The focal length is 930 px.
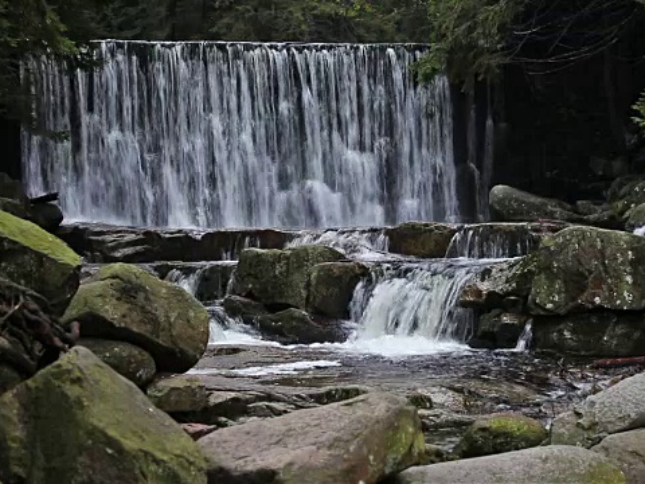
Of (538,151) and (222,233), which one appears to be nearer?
(222,233)

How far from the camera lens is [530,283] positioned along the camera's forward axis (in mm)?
12654

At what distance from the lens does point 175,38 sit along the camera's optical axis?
32.4 m

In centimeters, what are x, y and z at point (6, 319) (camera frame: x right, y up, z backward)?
(-179, -44, -534)

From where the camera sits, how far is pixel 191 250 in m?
18.3

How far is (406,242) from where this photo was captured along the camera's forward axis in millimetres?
17464

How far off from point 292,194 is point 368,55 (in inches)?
174

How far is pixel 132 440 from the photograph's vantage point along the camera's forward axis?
480cm

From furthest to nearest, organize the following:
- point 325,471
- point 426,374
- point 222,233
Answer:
point 222,233 → point 426,374 → point 325,471

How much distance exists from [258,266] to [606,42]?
11.9 meters

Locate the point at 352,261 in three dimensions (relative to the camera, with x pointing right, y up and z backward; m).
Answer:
(0.49, -0.32, -15.12)

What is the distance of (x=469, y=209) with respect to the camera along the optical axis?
25.3 m

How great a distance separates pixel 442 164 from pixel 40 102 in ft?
34.7

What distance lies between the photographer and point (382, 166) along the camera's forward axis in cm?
2527

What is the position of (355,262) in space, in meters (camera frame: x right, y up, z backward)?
(0.53, -0.33, -14.90)

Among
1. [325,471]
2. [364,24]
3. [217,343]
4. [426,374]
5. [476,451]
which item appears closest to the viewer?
[325,471]

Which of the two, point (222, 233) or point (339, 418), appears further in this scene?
point (222, 233)

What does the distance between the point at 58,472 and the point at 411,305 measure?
32.1 feet

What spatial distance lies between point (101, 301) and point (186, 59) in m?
17.3

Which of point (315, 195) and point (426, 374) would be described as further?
point (315, 195)

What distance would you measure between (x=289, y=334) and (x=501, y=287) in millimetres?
3235

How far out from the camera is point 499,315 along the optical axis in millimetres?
12991

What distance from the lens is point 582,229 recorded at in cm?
1262
